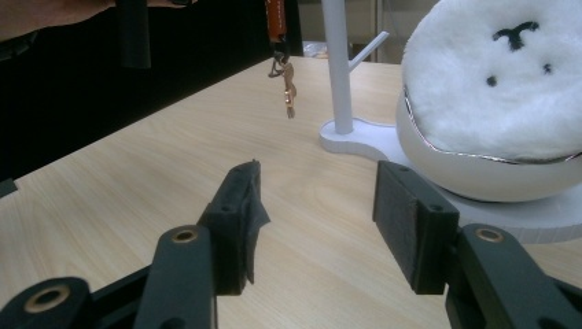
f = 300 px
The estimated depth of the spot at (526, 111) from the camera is 168 mm.
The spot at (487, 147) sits 176 mm from the camera.
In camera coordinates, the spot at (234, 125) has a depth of 431 mm.
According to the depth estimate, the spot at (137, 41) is 251 mm from the camera.
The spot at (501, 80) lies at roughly 184 mm from the camera.
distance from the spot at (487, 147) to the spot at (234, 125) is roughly 326 mm
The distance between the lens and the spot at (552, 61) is 168 mm.
